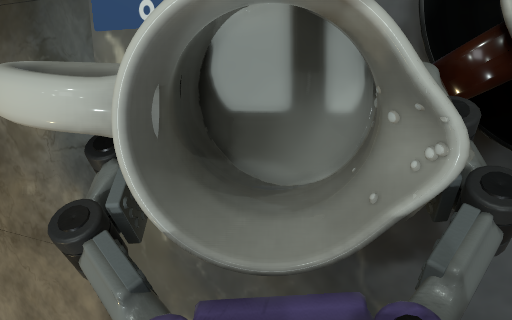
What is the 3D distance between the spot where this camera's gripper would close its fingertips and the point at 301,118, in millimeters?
18

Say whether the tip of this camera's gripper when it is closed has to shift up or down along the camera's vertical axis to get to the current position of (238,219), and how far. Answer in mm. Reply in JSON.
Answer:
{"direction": "down", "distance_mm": 32}

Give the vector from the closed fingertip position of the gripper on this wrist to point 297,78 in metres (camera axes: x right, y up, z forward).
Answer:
(0.009, 0.011, 0.012)

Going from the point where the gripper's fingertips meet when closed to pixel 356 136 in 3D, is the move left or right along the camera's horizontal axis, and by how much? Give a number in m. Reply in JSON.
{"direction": "right", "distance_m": 0.028}

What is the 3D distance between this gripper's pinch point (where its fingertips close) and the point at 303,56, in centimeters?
2.3

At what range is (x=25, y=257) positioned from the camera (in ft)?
5.643

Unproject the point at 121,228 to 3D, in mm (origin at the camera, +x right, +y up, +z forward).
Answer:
(-34, -17, 103)

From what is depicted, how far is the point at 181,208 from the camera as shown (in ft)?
0.301

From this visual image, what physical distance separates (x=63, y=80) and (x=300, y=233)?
6.3 centimetres

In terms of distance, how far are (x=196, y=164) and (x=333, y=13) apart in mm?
68

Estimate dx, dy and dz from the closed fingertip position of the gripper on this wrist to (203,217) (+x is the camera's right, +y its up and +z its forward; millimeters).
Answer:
(-18, -31, -34)

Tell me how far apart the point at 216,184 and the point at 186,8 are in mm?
64

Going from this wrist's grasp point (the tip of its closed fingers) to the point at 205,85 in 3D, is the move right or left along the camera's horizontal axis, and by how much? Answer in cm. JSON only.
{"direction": "left", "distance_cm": 2.5}

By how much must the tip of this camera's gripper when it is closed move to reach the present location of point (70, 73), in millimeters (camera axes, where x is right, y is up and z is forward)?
(-64, 10, -4)

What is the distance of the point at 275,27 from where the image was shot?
140 mm

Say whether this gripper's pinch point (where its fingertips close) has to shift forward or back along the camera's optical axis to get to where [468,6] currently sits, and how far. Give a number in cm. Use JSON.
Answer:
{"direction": "forward", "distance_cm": 5.0}

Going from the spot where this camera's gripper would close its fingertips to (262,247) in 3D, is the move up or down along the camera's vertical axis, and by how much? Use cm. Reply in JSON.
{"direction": "down", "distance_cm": 3.7}

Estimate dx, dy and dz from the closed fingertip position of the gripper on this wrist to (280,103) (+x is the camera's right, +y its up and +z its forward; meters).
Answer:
(0.003, 0.003, 0.016)

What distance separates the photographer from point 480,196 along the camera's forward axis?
0.274ft

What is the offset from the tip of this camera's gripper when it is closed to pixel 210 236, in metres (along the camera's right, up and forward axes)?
(-0.016, -0.034, -0.039)
